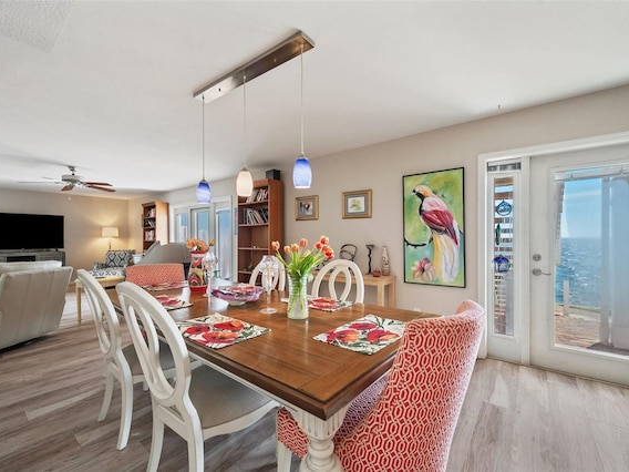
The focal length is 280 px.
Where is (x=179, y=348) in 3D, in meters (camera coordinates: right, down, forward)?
(-0.49, 0.41, 1.03)

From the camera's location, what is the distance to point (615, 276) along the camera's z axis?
2.27 metres

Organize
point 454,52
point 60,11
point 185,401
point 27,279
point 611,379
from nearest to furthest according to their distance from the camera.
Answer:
point 185,401 → point 60,11 → point 454,52 → point 611,379 → point 27,279

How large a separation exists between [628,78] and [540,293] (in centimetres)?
170

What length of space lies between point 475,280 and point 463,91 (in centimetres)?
168

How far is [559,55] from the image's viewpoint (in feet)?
5.75

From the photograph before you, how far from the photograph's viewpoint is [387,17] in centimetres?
143

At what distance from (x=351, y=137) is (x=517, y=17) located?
184 centimetres

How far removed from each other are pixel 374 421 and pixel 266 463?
1055 millimetres

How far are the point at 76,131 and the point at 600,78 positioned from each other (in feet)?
14.8

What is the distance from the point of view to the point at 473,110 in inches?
98.7

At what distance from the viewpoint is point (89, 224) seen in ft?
23.3

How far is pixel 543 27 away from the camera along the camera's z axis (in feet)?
4.96

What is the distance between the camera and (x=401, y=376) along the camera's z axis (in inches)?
30.8

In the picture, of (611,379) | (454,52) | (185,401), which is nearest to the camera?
(185,401)

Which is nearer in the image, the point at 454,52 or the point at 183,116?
the point at 454,52

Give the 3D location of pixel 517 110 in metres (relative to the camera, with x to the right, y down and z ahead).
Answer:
(1.78, -1.10, 2.52)

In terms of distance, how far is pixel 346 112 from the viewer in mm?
2531

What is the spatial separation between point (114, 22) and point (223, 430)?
201cm

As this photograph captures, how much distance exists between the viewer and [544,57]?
1763mm

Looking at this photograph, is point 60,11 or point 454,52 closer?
point 60,11

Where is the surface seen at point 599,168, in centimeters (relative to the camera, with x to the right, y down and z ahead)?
(229, -54, 232)

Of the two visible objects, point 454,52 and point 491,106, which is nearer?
point 454,52
